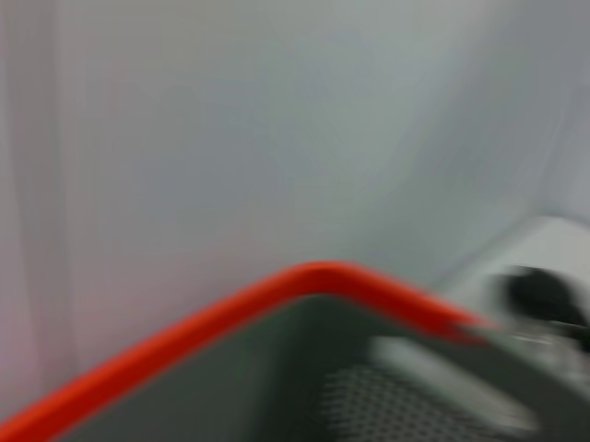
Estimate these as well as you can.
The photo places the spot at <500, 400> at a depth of 357 millimeters.
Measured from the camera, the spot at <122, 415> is 348 millimeters away.
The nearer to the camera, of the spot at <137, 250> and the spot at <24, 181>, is the spot at <24, 181>.
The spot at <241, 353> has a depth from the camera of 416 millimeters.
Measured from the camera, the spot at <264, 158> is 406 millimeters away.
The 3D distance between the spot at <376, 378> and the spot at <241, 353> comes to 102 millimeters.
